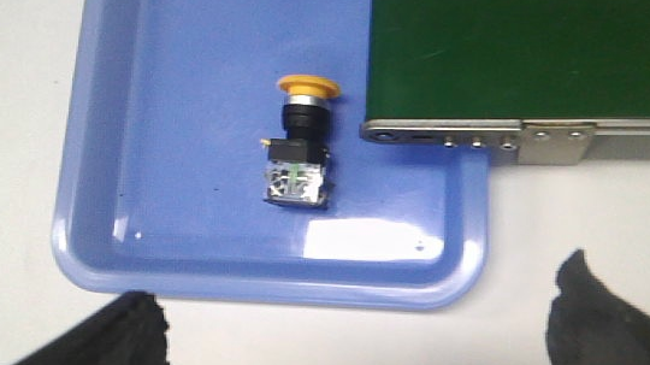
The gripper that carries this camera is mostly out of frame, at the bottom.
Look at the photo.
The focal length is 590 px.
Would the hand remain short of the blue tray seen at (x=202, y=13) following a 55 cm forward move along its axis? no
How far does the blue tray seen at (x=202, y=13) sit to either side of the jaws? It comes to 102 mm to the left.
